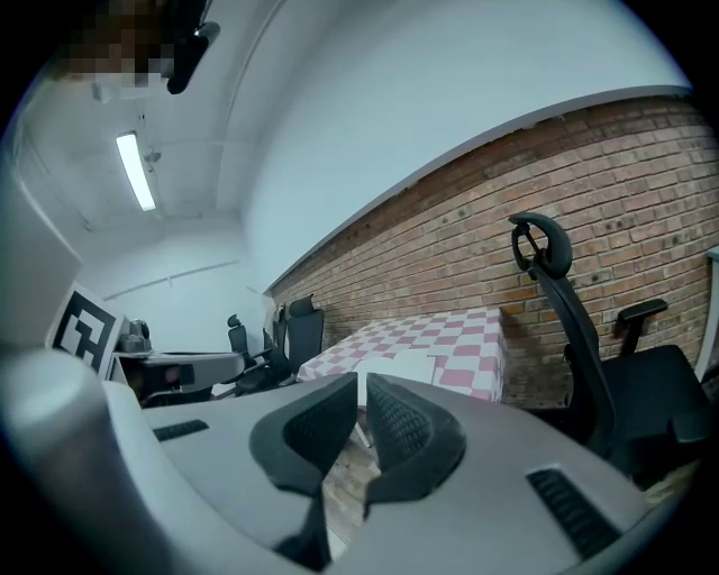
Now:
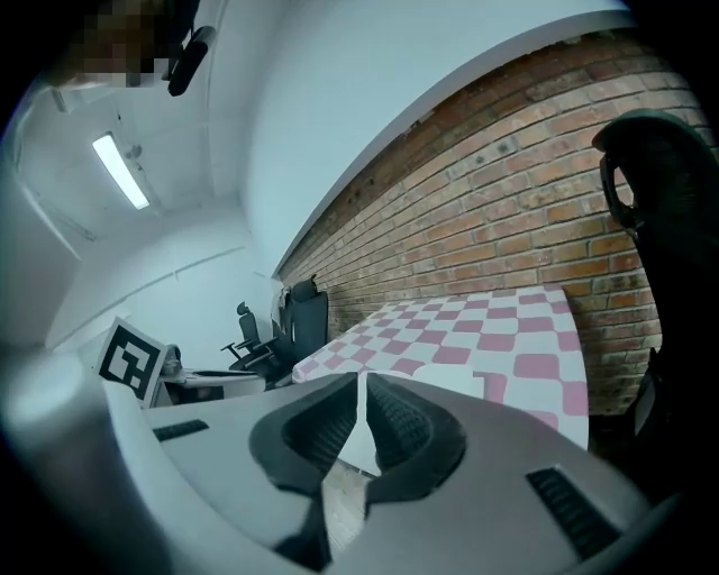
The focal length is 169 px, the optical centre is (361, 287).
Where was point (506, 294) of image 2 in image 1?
[460, 313]
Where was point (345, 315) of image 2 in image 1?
[335, 330]
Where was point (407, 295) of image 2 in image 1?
[389, 314]
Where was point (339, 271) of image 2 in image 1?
[334, 292]
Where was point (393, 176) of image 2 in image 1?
[384, 225]
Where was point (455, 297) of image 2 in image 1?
[425, 315]
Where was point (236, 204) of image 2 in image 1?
[235, 221]
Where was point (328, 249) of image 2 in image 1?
[325, 274]
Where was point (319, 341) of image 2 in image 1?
[314, 351]
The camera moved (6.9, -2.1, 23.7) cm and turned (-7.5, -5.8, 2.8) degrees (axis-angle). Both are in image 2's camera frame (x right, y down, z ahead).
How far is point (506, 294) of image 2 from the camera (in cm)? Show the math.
In image 1: (460, 313)
Lens distortion: too large to triangulate
Estimated depth: about 46.9 cm
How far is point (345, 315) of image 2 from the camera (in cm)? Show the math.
In image 1: (335, 330)
Lens distortion: small
With the camera's turn undone = (335, 330) rotated by (7.5, 5.8, -2.8) degrees = (354, 308)
Disparity in x = 354 - 345 = 9 px, too small to triangulate
Estimated depth: about 144.5 cm
